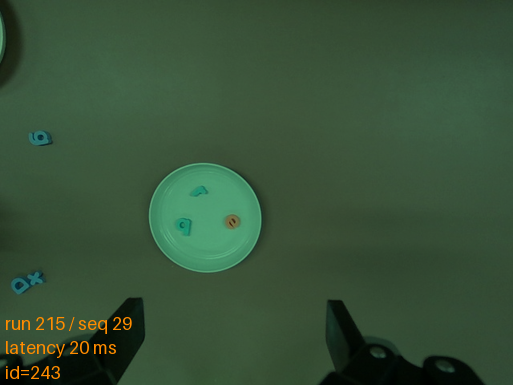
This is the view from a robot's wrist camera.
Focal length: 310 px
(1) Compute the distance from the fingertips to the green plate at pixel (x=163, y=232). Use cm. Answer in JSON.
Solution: {"result_cm": 43.2}
